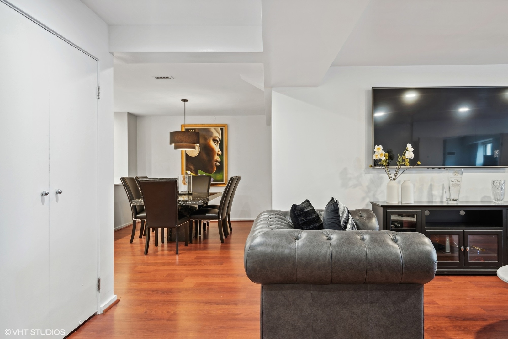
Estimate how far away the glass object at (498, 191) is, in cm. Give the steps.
Edge pixels: (498, 179), (498, 202)
Real span ~ 25.8 cm
Apparent span = 202 - 179 = 23 px
Focal length ~ 340 px
Distance = focal length * real span / apparent span = 340 * 25.8 / 23 = 381.4 cm
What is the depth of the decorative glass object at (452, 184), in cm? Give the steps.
Edge pixels: (452, 168), (452, 200)
Real span ~ 36.6 cm
Apparent span = 200 - 168 = 32 px
Distance = focal length * real span / apparent span = 340 * 36.6 / 32 = 388.9 cm
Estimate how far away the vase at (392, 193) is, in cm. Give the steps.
Edge pixels: (392, 180), (392, 202)
Real span ~ 25.9 cm
Apparent span = 202 - 180 = 22 px
Distance = focal length * real span / apparent span = 340 * 25.9 / 22 = 400.3 cm
